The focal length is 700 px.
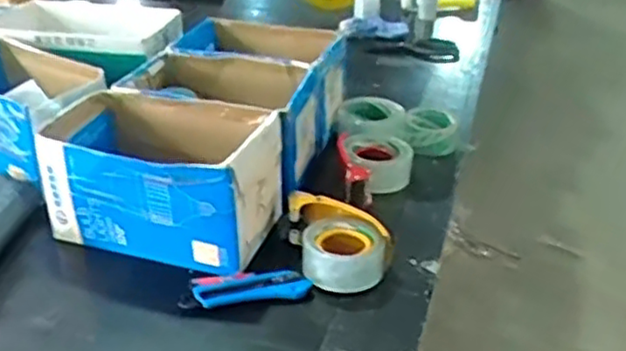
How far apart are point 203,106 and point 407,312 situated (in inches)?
16.09

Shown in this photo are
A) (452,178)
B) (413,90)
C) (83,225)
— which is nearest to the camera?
(83,225)

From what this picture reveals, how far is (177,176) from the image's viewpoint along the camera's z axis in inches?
32.54

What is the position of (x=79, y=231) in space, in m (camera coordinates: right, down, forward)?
(-0.317, 0.077, 0.948)

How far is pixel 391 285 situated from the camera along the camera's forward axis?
89.1 cm

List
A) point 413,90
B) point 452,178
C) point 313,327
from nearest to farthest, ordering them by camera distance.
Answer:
point 313,327 → point 452,178 → point 413,90

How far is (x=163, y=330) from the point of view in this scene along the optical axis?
789 millimetres

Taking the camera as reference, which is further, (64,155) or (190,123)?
(190,123)

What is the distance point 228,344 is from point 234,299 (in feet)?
0.273

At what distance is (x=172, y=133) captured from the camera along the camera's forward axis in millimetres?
1027

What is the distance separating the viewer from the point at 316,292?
2.881ft

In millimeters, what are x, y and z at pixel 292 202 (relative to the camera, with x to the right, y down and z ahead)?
(-28, 36, 952)

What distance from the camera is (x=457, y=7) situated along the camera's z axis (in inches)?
98.49

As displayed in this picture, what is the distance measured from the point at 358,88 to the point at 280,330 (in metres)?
0.722

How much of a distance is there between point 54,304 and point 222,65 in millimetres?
519

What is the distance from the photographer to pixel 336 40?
1330 millimetres

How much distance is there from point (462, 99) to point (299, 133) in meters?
0.530

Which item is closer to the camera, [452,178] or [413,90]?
[452,178]

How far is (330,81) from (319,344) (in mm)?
596

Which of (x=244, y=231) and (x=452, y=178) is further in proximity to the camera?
(x=452, y=178)

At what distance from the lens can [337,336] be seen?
0.801m

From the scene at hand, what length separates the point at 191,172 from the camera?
0.821 m

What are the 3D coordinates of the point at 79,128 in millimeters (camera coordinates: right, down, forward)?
(-347, -70, 1039)
